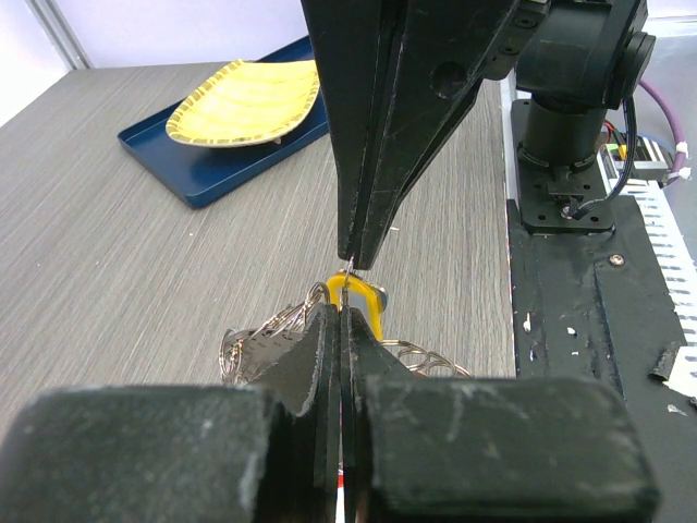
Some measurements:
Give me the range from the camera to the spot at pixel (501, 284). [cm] 32.3 centimeters, roughly.
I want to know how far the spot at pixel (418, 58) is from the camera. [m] Roughly 0.097 meters.
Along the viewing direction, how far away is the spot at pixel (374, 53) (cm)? 10.0 centimeters or so.
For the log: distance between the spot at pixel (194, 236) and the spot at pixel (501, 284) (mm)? Around 277 millimeters, point to point.
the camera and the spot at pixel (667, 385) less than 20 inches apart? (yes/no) yes
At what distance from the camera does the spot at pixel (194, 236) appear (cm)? Somewhere near 40.5 centimeters.
